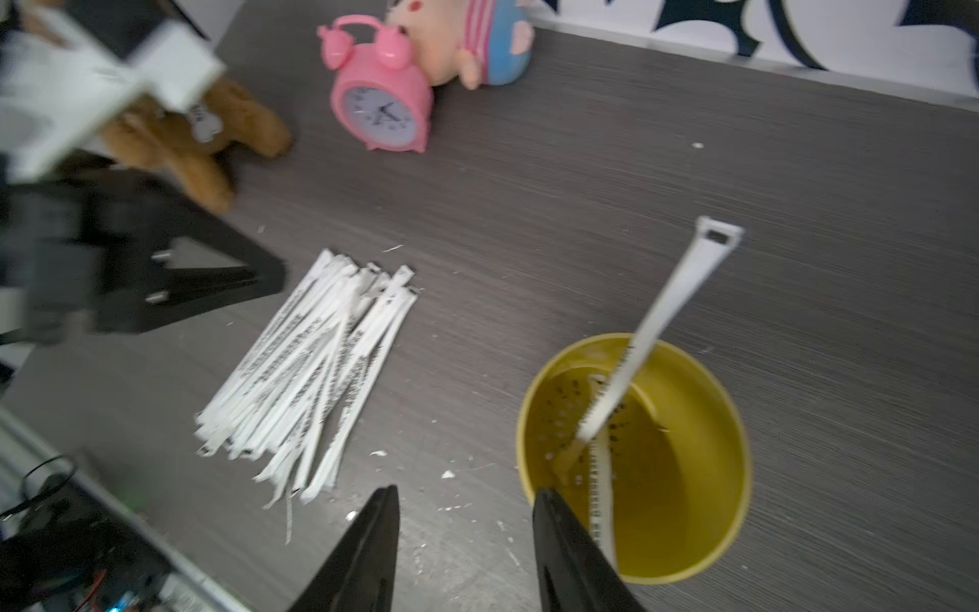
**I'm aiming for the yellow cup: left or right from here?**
Right

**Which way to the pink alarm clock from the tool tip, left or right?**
Left

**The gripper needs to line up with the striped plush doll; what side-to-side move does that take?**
Left by 0.4 cm

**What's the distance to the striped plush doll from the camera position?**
36.9 cm

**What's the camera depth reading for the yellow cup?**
23.2 cm

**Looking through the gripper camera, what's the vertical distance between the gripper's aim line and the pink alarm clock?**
Up by 11.6 cm

